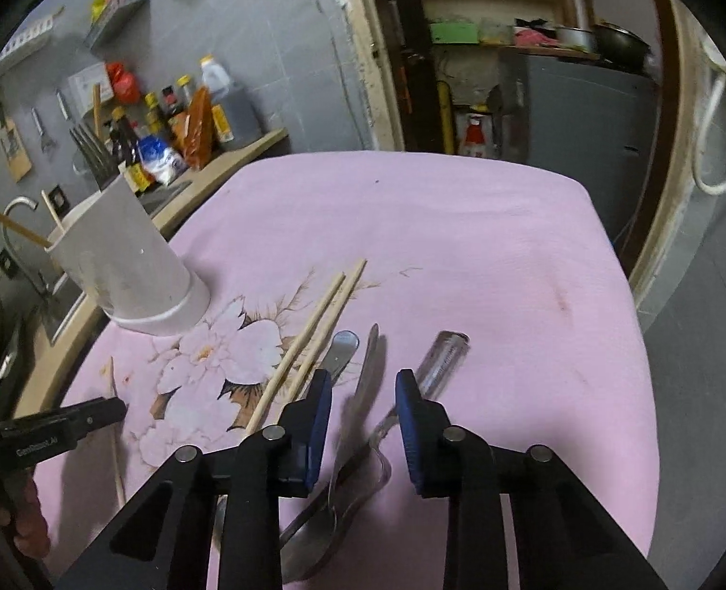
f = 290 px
* **point (383,217) camera distance:** 24 cm
* **point (449,92) depth:** 121 cm
* **camera range to point (214,411):** 15 cm
* **point (190,390) → point (214,411) length:** 3 cm
